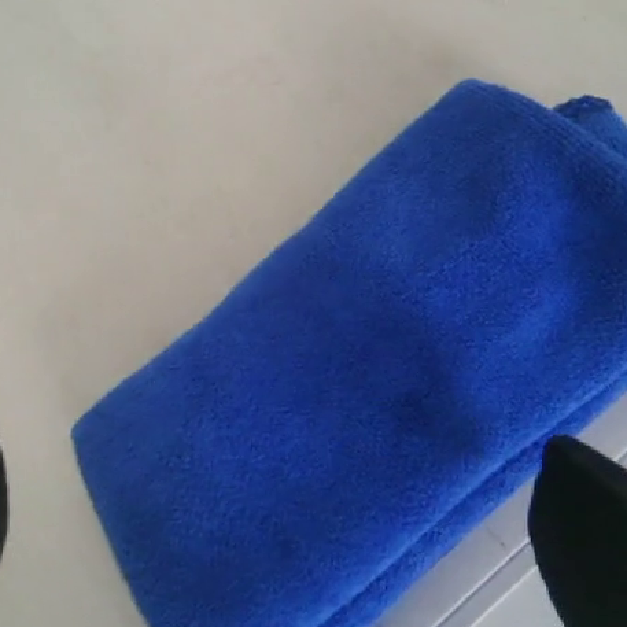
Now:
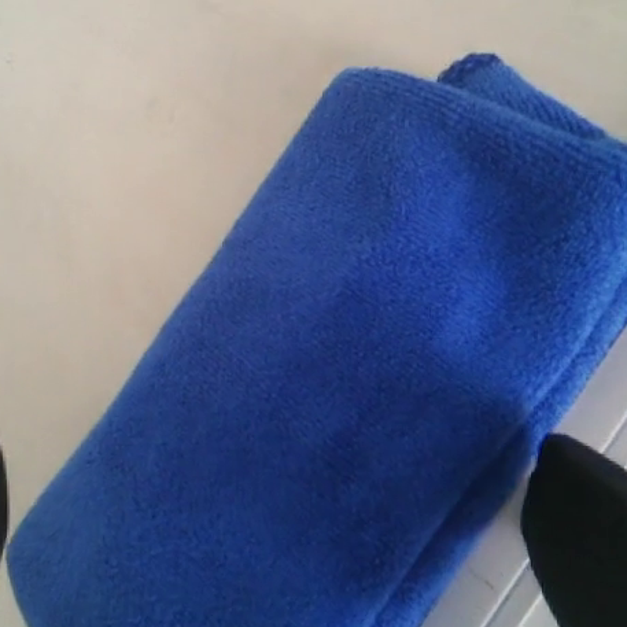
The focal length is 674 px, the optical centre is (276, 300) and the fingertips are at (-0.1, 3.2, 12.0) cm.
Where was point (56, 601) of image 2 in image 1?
[124, 482]
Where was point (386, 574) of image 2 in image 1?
[429, 515]
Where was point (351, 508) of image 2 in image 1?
[410, 456]
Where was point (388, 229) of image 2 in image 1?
[488, 231]
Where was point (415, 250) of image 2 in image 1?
[508, 254]
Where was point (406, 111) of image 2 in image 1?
[527, 133]
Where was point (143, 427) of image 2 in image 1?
[230, 350]
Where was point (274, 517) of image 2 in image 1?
[339, 450]
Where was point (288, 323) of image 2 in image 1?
[381, 290]
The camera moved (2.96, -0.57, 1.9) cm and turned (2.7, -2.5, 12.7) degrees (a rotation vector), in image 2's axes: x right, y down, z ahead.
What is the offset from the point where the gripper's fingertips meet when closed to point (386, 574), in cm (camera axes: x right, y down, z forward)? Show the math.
In image 1: (429, 515)
Lens distortion: small
With the camera's turn undone = (429, 515) rotated by (-2.7, 2.5, -12.7) degrees = (511, 510)
Shift in x = 511 - 386 = 125 px
Pixels from centre = 511 - 276 = 235 px
Depth = (focal length * move right - pixels from centre * move ahead) / shift = (674 * 2.96 - 235 * 1.9) / 125 = (1995.04 - 446.5) / 125 = 1548.54 / 125 = 12.4 cm
Right of the camera = (x - centre x) * depth / focal length = (386 - 276) * 12.4 / 674 = 2.0 cm
Down from the camera = (y - centre y) * depth / focal length = (574 - 300) * 12.4 / 674 = 5.0 cm
From the fingertips = (right, down, depth) - fingertips = (2.0, 5.0, 12.4) - (-0.1, 3.2, 12.0) = (2.1, 1.8, 0.4) cm
Between the fingers? maybe
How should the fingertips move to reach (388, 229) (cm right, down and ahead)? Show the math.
In image 1: (488, 231)
Lens distortion: small
With the camera's turn undone = (488, 231) rotated by (-2.7, 2.5, -12.7) degrees = (502, 213)
Shift in x = 502 - 388 = 114 px
Pixels from centre = 502 - 276 = 226 px
Depth = (focal length * move right - pixels from centre * move ahead) / shift = (674 * 2.96 - 226 * 1.9) / 114 = (1995.04 - 429.4) / 114 = 1565.64 / 114 = 13.7 cm
Right of the camera = (x - centre x) * depth / focal length = (388 - 276) * 13.7 / 674 = 2.3 cm
Down from the camera = (y - centre y) * depth / focal length = (229 - 300) * 13.7 / 674 = -1.4 cm
From the fingertips = (right, down, depth) - fingertips = (2.3, -1.4, 13.7) - (-0.1, 3.2, 12.0) = (2.4, -4.6, 1.7) cm
Between the fingers? no
